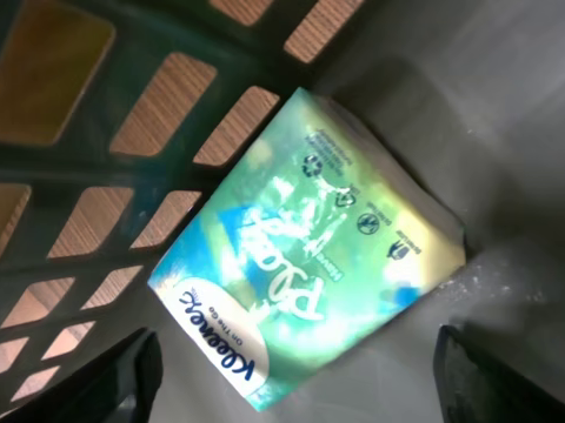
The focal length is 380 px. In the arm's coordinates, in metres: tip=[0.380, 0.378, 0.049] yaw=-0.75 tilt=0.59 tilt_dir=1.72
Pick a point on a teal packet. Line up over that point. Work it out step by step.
Teal packet: pixel (319, 242)
Where the gripper would land: (294, 347)
Gap right in the picture ≈ 0.008 m
Gap up in the picture ≈ 0.028 m
Picture right, in the arm's axes = (cos(yaw), sin(yaw)) = (cos(-0.75), sin(-0.75)) = (0.732, -0.682)
Picture up, in the arm's axes = (-sin(yaw), cos(yaw)) = (0.682, 0.732)
Move = gap right × picture right + gap up × picture up = 0.008 × (0.732, -0.682) + 0.028 × (0.682, 0.732) = (0.025, 0.015) m
New position = tip + move = (0.380, 0.378) + (0.025, 0.015) = (0.405, 0.393) m
Distance to move = √(0.025² + 0.015²) = 0.029 m
Lined up before the move (within 0.02 m)? 0.029 ≥ 0.02, so no
